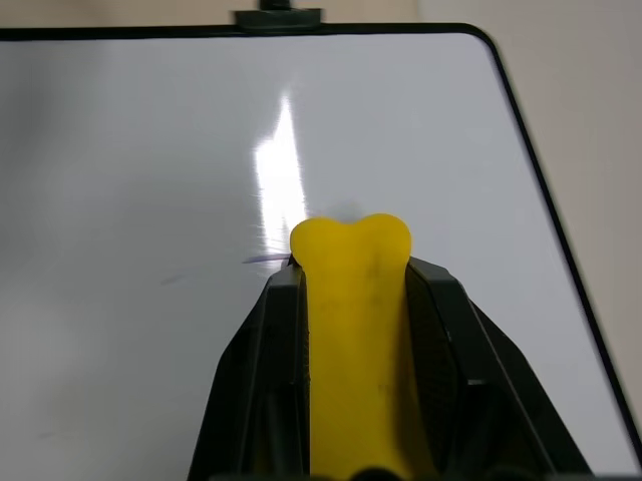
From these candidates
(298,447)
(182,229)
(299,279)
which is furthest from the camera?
(182,229)

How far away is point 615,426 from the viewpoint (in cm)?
10.9

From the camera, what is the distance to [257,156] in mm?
125

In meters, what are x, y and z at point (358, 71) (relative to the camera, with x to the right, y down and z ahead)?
(0.015, -0.059, 0.138)

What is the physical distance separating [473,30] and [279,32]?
0.07m

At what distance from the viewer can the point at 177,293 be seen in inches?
4.33

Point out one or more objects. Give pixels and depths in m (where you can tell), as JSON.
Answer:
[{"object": "faint marker stroke", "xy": [263, 260], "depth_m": 0.118}, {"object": "whiteboard", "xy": [129, 151]}, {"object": "yellow eraser", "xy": [352, 331], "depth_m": 0.091}]

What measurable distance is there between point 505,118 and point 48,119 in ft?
0.48

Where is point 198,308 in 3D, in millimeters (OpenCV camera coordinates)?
(-33, 19, 110)

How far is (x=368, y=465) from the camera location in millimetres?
79

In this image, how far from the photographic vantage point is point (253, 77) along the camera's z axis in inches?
5.18

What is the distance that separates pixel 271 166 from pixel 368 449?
0.275ft

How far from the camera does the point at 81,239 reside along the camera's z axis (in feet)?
0.36

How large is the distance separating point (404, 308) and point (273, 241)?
0.05m

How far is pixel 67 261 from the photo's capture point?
0.11m

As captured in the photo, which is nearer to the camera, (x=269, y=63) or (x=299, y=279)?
(x=299, y=279)

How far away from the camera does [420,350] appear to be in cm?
8.3

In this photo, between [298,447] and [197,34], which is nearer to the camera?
[298,447]
